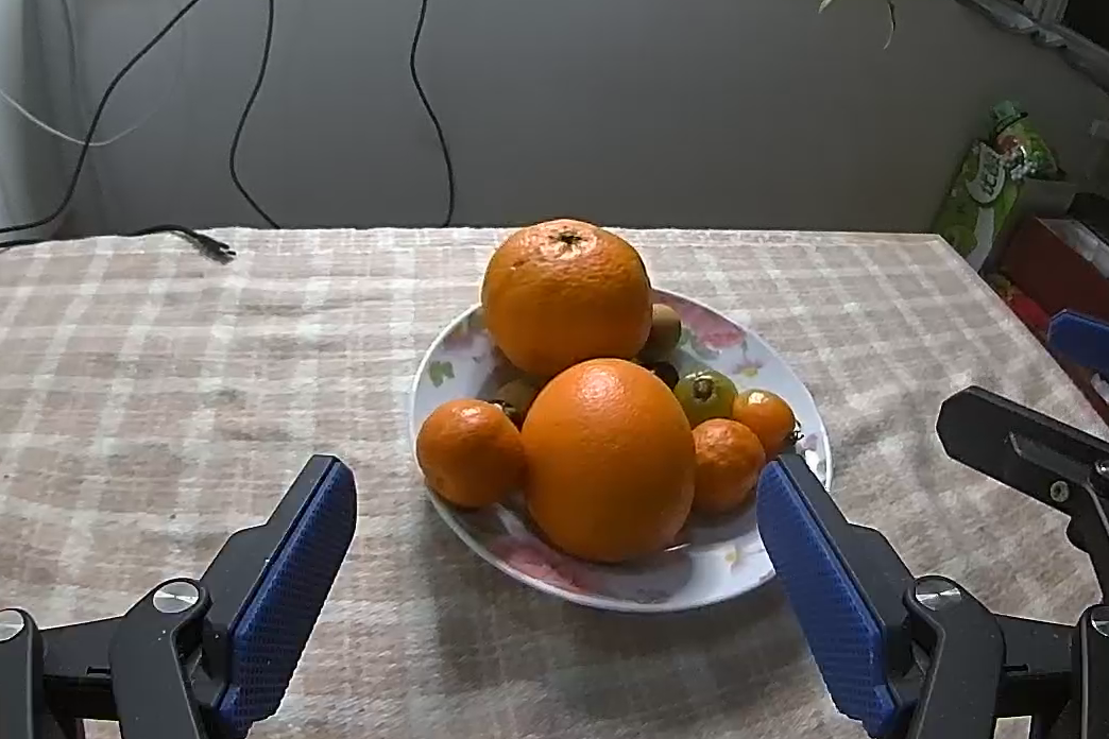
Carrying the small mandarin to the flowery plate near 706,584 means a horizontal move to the right in the frame.
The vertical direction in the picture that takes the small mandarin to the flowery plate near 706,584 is down.
